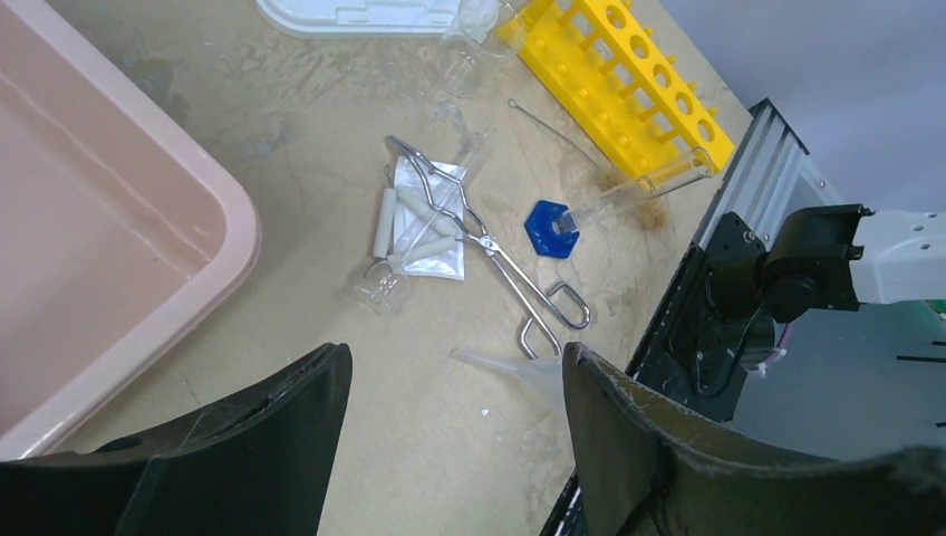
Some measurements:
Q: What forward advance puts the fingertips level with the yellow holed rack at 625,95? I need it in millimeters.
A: 385
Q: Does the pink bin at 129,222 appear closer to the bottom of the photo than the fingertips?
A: no
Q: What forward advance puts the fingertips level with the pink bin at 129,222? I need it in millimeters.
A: 141
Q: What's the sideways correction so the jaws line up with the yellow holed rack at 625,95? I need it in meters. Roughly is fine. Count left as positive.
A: -0.16
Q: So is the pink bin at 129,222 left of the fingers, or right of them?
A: left
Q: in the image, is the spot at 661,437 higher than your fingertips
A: no
